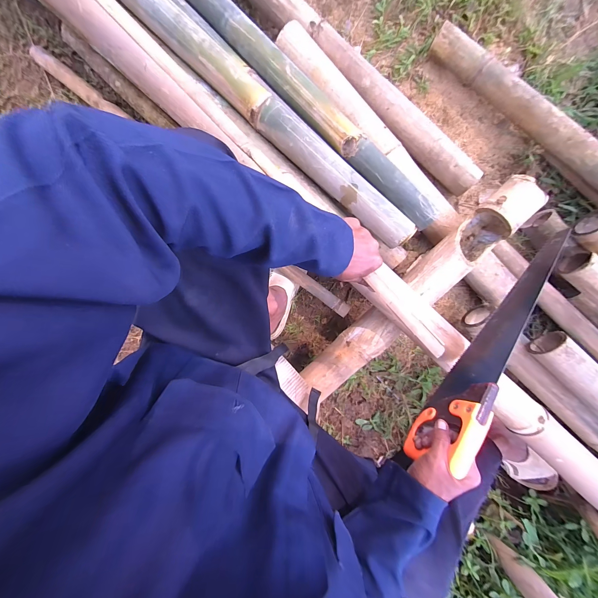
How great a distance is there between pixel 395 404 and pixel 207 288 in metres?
0.613

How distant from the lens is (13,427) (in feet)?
0.294

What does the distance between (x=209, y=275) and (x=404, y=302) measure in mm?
386

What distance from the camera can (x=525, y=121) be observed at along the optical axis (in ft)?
2.056

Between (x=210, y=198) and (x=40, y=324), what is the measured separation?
11.9 centimetres

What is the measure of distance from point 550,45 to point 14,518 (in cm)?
114.4

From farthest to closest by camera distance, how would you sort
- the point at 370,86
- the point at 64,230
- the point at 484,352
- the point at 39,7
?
the point at 39,7
the point at 370,86
the point at 484,352
the point at 64,230

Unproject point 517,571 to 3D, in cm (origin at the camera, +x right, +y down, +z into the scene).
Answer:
(49.5, 61.6, 58.1)

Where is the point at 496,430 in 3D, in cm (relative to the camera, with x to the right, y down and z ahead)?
(47.1, 31.2, 61.0)

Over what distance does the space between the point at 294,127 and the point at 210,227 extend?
0.439m

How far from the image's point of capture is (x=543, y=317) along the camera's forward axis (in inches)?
27.69

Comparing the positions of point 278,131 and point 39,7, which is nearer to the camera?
point 278,131

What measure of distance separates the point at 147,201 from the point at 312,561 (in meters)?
0.260

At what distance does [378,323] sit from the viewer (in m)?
0.581

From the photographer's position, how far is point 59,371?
4.19 inches

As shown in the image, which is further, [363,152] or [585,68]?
[585,68]

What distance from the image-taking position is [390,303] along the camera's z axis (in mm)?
364

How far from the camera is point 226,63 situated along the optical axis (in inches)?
20.17

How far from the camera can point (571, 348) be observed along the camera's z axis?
506mm

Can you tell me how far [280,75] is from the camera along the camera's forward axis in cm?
55.3

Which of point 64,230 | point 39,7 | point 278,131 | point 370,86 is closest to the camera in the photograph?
point 64,230

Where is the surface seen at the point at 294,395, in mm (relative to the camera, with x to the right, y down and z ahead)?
(-11, 216, 577)
